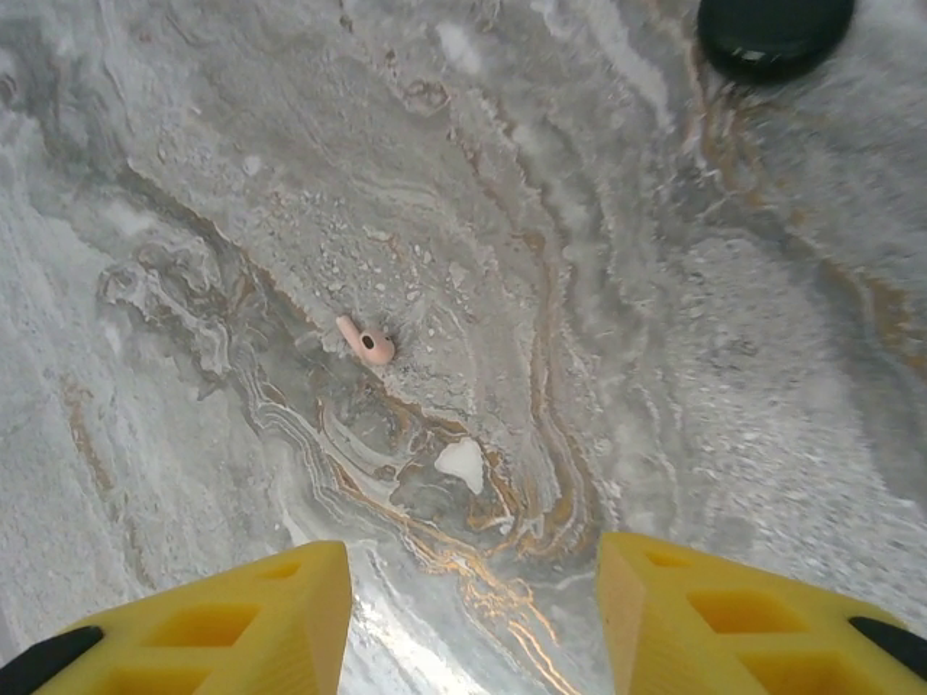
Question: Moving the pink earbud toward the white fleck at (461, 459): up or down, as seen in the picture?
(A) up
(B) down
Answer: B

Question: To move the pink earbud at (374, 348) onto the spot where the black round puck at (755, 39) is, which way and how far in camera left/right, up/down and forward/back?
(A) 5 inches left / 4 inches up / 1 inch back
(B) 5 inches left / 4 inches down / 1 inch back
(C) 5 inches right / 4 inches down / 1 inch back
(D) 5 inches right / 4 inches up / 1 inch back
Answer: D

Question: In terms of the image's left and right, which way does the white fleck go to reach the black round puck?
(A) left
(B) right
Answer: B

